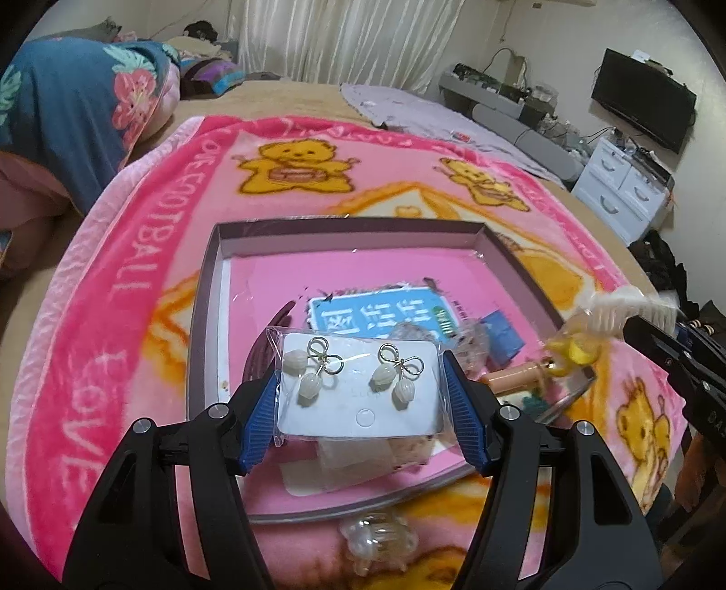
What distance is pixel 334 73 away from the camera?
6.406 feet

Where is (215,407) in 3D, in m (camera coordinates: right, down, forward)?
(-0.046, 0.037, 0.074)

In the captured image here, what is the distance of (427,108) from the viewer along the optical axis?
1186 mm

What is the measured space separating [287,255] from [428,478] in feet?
0.73

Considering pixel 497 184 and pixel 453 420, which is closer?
pixel 453 420

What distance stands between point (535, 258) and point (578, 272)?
113 millimetres

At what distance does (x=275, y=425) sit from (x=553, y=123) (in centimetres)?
240.8

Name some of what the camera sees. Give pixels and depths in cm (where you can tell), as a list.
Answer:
- dark hair tie (267, 345)
- pink bear-print blanket (135, 253): 22.1 cm
- blue card (385, 312): 23.1 cm
- translucent clip (378, 544)
- shallow grey-walled box (203, 295): 17.6 cm

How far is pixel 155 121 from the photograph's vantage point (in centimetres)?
39.8

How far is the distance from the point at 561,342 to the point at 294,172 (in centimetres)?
39.5

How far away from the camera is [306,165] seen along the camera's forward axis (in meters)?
0.40

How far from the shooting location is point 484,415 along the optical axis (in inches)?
2.90

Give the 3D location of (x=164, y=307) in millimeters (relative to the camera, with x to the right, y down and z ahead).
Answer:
(-166, 15, 193)

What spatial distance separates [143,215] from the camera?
0.26 m

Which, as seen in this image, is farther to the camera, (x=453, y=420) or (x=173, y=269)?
(x=173, y=269)

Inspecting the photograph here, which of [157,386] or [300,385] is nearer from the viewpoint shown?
[300,385]

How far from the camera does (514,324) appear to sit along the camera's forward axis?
254 millimetres

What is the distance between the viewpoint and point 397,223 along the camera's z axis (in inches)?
11.16
